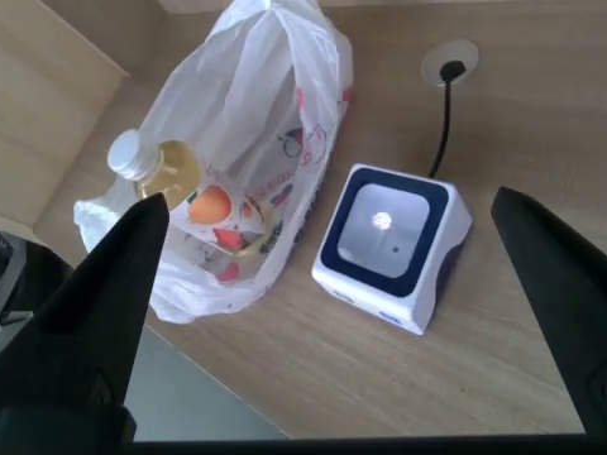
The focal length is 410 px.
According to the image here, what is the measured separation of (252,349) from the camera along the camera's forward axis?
415mm

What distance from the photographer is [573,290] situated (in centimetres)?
8.4

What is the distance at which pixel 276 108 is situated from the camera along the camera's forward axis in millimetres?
527

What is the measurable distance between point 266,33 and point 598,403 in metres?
0.478

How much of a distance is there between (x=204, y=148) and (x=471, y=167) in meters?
0.309

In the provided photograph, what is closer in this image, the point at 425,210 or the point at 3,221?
the point at 425,210

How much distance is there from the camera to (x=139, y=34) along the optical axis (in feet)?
2.449

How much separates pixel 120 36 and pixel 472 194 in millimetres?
666

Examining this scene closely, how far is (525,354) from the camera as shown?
312mm

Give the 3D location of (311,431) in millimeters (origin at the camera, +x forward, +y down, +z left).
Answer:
(357, 177, -7)

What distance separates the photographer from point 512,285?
336 mm

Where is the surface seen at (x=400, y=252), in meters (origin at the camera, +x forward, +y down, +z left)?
(0.325, 0.019, -0.076)

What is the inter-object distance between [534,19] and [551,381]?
365mm

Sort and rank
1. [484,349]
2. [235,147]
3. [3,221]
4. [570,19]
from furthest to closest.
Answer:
[3,221] → [235,147] → [570,19] → [484,349]

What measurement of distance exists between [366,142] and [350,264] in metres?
0.177

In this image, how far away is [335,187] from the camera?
1.484ft

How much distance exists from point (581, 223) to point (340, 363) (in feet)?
0.757

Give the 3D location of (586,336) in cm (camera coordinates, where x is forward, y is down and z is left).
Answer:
(8.2, 2.2, -5.6)

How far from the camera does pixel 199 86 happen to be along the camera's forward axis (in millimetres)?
498

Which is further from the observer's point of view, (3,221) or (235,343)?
(3,221)

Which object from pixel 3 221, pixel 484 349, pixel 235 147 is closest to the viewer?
pixel 484 349

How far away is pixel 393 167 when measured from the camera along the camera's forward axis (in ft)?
1.414

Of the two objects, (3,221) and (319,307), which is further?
(3,221)
